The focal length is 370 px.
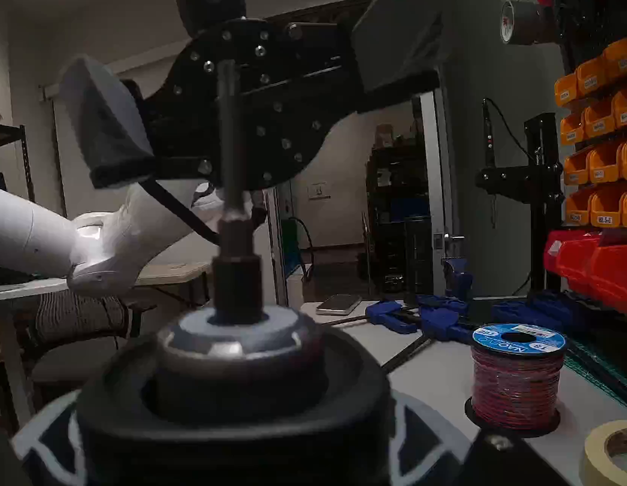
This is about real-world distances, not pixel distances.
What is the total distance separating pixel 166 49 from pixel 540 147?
255.4 cm

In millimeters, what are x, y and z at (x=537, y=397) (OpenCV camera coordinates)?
(218, 143, 345)

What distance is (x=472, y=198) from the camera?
1.71 meters

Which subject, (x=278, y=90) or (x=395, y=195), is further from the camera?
(x=395, y=195)

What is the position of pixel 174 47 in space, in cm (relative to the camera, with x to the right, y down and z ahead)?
(-93.1, -139.5, 243.5)

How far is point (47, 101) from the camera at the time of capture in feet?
8.65

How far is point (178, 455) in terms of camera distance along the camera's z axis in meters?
0.06

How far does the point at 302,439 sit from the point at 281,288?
8.104 ft

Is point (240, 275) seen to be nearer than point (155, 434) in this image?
No

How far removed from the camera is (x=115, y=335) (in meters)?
1.74

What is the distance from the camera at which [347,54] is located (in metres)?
0.16

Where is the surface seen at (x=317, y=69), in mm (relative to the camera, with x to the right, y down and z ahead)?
(3, -81, 173)

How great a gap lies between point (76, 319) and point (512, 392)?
6.256ft

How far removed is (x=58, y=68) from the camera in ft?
8.44

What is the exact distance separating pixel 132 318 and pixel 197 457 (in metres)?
2.08

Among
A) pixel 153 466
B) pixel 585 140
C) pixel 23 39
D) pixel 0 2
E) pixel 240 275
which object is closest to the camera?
pixel 153 466

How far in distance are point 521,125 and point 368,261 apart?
306.0cm

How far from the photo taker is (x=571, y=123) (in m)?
0.71

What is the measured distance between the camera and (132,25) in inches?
97.36

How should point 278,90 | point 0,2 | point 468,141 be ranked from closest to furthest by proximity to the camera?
point 278,90 → point 468,141 → point 0,2

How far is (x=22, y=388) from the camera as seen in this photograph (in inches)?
38.59

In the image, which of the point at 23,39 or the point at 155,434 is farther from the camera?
the point at 23,39

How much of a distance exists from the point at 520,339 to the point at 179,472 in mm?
398
